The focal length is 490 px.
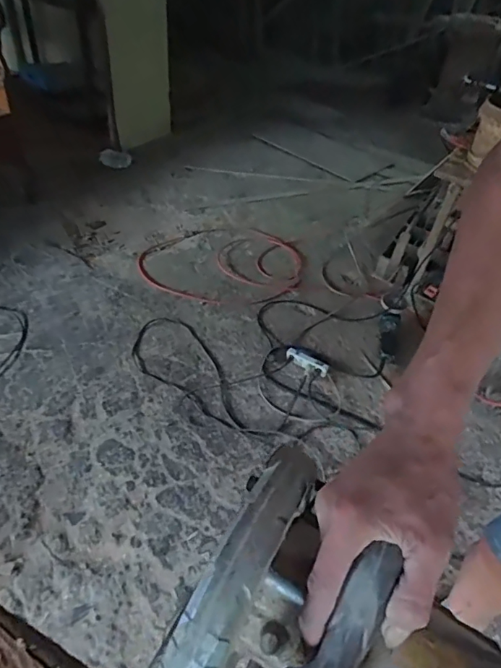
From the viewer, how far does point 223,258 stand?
1.908 meters

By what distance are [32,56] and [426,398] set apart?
2.391 metres

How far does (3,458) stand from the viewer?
4.222 ft

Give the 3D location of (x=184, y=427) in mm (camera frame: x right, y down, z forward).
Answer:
(-185, 261, 1388)

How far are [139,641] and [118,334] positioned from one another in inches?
33.92

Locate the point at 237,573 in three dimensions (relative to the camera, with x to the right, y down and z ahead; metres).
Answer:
(-0.009, 0.158, 0.332)

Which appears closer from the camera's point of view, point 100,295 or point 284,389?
point 284,389

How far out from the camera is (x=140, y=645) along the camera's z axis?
3.394 feet

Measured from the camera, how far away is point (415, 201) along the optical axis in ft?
7.182

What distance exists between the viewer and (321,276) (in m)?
1.922

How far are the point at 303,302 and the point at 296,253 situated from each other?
10.57 inches

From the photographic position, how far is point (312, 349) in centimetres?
161.4

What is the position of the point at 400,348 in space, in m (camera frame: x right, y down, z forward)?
(0.513, 0.047, 1.666)

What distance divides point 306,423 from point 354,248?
0.909 m

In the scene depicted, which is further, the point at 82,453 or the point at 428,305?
the point at 428,305

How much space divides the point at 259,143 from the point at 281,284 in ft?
3.426

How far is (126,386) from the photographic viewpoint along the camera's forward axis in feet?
4.758

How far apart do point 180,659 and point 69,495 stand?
1.029 m

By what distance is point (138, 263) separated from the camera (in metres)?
1.832

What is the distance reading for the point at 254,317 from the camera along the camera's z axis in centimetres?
170.3

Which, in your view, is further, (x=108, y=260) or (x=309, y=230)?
(x=309, y=230)

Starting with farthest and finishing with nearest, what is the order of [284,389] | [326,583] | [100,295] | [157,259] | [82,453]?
1. [157,259]
2. [100,295]
3. [284,389]
4. [82,453]
5. [326,583]

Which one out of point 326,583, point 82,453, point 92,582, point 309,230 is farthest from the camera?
point 309,230
